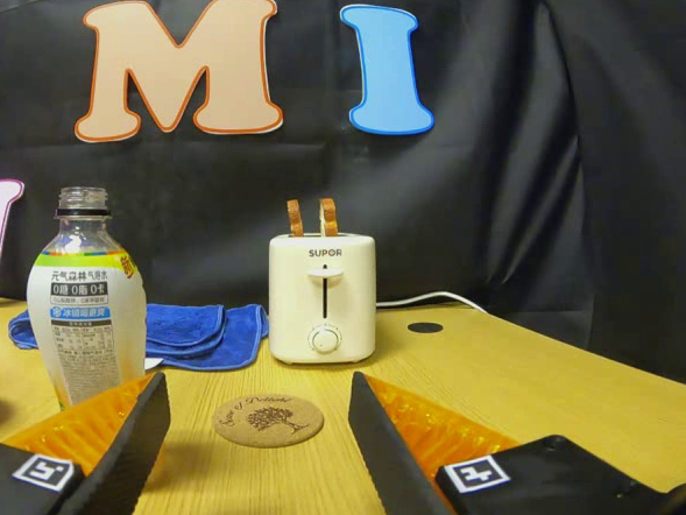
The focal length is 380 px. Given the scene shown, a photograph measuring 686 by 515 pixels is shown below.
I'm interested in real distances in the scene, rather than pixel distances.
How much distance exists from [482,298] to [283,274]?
47.7cm

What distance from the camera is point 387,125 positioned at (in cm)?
63.5

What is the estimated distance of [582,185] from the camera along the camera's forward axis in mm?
679

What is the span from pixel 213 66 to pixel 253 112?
0.386ft

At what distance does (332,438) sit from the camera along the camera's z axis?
27.7cm

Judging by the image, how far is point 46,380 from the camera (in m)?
0.289

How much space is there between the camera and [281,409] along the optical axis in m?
0.315

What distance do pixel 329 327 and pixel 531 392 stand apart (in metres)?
0.245

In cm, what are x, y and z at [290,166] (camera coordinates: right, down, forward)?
(-8.8, -17.9, 62.3)

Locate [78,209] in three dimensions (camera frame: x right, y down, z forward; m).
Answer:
(-0.131, -0.025, 0.151)

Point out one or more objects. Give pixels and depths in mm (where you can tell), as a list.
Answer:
- white toaster (323, 297): 419 mm
- folded blue towel (203, 333): 470 mm
- uncapped water bottle (85, 317)
- round cork coaster (268, 420): 296 mm
- wooden table (570, 396)

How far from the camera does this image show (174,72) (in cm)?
51.2

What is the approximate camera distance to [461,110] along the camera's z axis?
65.2cm

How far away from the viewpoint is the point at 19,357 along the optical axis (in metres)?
0.322

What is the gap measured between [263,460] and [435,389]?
200mm

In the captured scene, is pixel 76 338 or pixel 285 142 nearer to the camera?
pixel 76 338

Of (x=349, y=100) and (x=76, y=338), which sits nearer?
(x=76, y=338)
